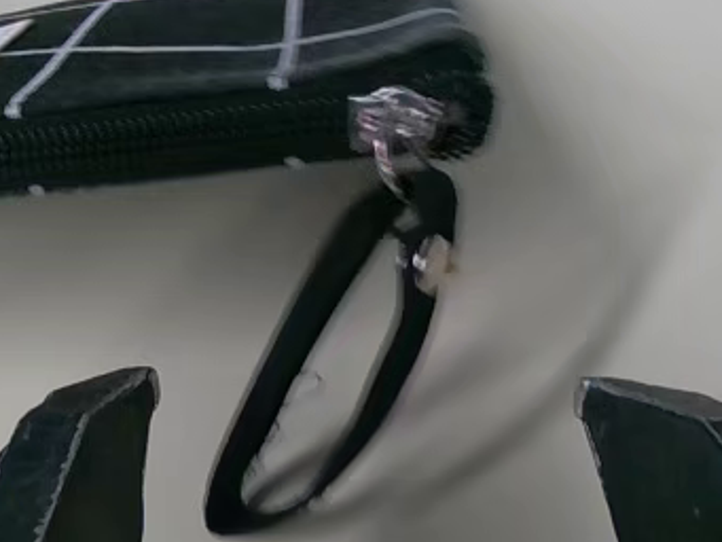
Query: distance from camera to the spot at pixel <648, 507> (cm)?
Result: Somewhere near 8.7 centimeters.
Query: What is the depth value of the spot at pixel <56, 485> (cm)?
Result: That's 6.6 centimeters.
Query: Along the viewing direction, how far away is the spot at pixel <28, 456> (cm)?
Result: Somewhere near 6.9 centimeters.
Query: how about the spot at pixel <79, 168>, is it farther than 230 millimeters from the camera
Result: No
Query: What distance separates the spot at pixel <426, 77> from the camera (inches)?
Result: Roughly 4.8 inches from the viewpoint.
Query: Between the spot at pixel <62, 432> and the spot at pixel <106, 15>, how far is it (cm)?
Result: I'd say 10.1 centimeters.
